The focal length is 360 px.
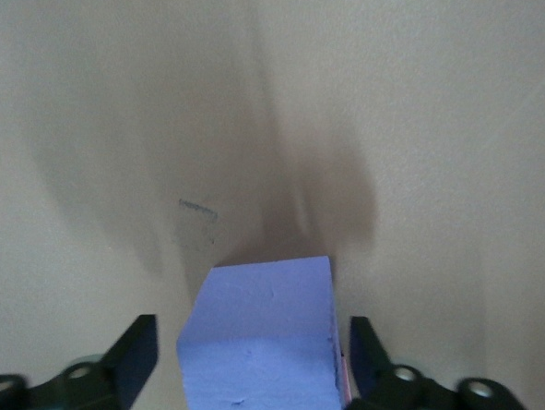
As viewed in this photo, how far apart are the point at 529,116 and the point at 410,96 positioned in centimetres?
5.0

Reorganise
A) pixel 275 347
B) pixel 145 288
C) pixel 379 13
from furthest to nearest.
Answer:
1. pixel 145 288
2. pixel 379 13
3. pixel 275 347

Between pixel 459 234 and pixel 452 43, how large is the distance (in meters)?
0.082

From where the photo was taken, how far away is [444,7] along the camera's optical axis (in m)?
0.138

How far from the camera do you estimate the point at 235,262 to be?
0.591 feet

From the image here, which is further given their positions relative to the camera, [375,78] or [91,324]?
[91,324]

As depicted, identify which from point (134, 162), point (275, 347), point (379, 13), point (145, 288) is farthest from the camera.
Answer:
point (145, 288)

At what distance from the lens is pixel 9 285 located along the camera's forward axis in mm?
199

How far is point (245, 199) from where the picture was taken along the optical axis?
0.170m

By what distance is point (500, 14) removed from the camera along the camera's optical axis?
0.136 m

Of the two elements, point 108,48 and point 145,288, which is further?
point 145,288

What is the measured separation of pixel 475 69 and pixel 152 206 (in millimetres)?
155

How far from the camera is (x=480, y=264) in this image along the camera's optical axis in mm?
167

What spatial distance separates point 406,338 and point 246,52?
0.159m

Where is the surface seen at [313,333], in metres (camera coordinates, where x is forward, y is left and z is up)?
(0.118, -0.013, -0.042)

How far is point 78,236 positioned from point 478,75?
7.91 inches

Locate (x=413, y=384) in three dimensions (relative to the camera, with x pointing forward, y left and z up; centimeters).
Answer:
(10.2, -4.1, -5.2)

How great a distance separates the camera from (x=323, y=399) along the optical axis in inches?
4.80

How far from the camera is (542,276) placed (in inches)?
6.50

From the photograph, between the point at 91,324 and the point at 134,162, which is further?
the point at 91,324

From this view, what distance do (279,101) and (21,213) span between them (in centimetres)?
14.5

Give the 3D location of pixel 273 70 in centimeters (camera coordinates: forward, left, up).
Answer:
(15.1, 0.0, 5.7)

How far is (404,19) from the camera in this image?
0.460 ft
